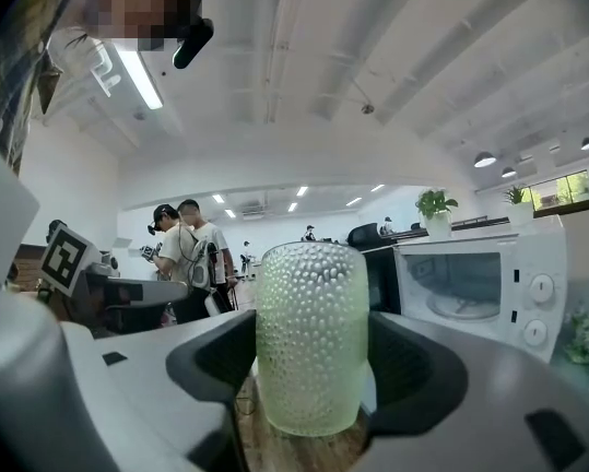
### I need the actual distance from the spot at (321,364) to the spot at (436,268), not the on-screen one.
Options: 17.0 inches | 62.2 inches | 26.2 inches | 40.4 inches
26.2 inches

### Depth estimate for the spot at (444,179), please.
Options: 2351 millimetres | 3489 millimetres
3489 millimetres

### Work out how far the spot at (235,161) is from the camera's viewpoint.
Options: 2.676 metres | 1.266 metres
2.676 metres

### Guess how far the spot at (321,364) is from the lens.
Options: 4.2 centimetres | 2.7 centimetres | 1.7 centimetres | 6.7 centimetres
6.7 centimetres

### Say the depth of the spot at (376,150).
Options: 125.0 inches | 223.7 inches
125.0 inches

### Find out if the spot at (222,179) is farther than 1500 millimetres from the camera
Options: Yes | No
Yes

